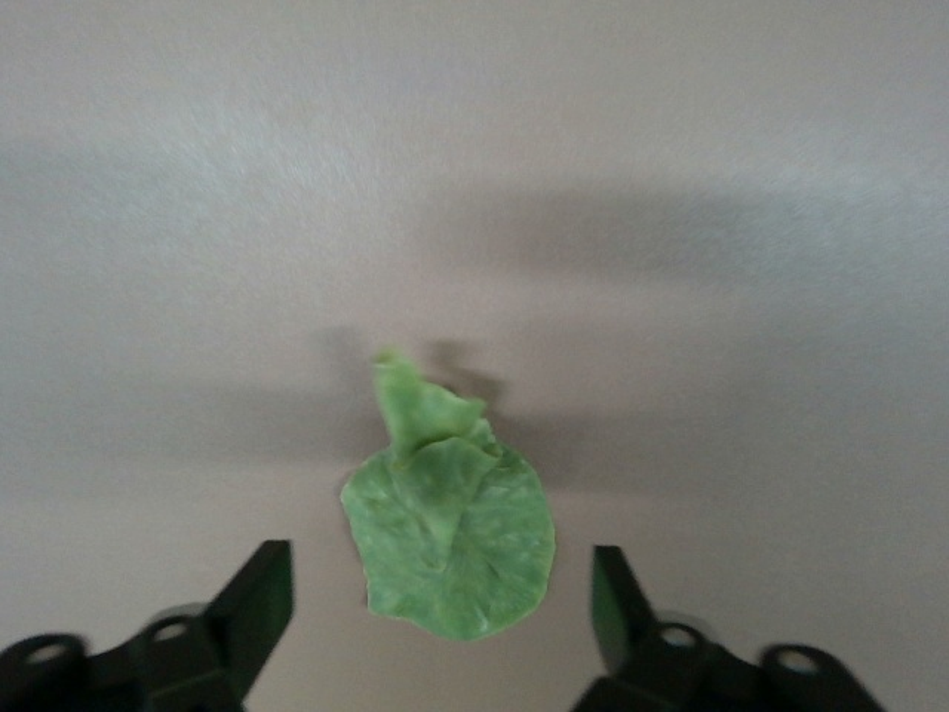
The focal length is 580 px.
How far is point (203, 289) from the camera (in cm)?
22.9
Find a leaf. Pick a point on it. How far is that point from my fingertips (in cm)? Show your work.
Where the fingertips would meet: at (443, 579), depth ≈ 16.4 cm
Leaf: at (445, 528), depth ≈ 24.5 cm
Forward = object depth − fingertip depth = 24.5 − 16.4 = 8.1 cm
Right of the fingertips ≈ -0.4 cm
Down from the fingertips ≈ 0.9 cm
Total distance = √(forward² + right² + down²) = √(8.1² + (-0.4)² + 0.9²) = 8.2 cm
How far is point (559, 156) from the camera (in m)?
0.217
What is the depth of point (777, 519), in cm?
25.8
